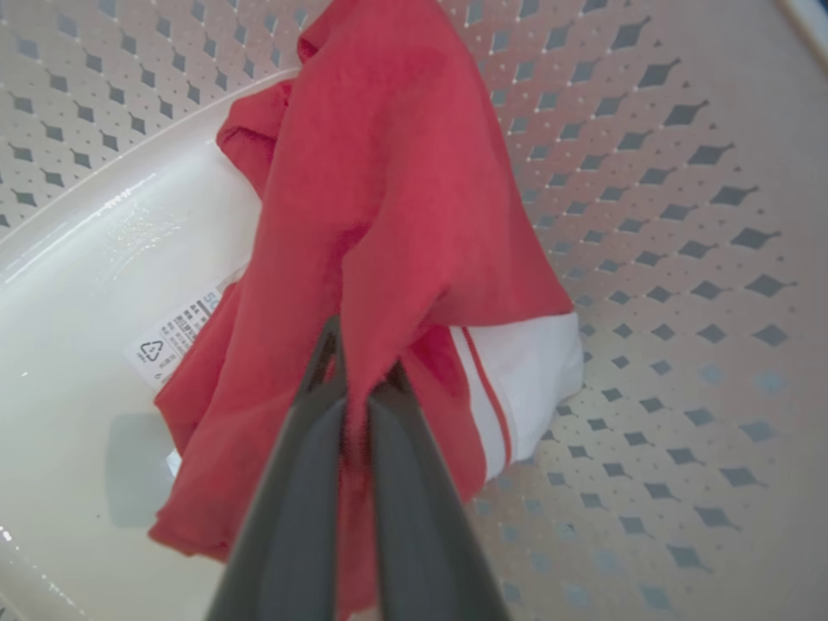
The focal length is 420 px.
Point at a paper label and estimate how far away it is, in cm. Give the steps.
Position in the image: (179, 333)
Edges: (140, 372), (213, 286)
Span in the image = √((213 − 140)² + (372 − 286)²) = 113 px
Actual span ≈ 4.9 cm
Distance = focal length × actual span / span in the image = 420 × 4.9 / 113 = 18.2 cm
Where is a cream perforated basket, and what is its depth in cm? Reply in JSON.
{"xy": [675, 216], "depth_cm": 11.3}
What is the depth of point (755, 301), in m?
0.103
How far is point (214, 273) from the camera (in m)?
0.188
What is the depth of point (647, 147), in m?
0.110
